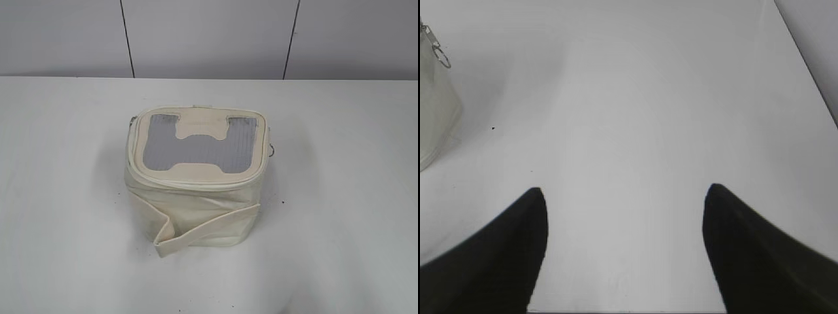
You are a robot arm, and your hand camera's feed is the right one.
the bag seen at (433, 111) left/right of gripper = Left
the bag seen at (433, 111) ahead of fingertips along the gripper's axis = 9.7 in
